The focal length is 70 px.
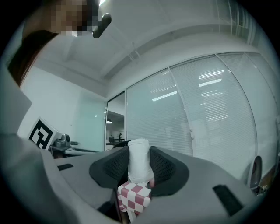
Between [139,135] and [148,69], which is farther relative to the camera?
[148,69]

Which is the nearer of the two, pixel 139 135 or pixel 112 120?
pixel 139 135

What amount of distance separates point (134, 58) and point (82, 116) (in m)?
2.353

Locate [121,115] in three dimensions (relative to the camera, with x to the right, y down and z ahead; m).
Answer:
(-0.458, 0.071, 1.537)

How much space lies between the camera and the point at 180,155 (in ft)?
0.209

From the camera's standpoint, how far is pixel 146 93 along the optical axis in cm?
123.2

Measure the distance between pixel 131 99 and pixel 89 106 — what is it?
4.031 feet

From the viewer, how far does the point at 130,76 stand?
1.703 m

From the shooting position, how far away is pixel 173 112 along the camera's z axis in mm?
876

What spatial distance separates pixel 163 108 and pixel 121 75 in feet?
6.065

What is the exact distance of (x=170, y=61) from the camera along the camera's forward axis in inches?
45.14

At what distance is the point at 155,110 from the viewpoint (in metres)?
1.042

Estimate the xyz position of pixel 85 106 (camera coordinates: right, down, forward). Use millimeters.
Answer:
(-1467, -167, 1452)

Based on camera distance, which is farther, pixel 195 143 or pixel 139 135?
pixel 139 135

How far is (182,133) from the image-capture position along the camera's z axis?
73.8 centimetres

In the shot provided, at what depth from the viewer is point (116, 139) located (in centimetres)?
147.1

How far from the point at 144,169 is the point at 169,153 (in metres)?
0.056
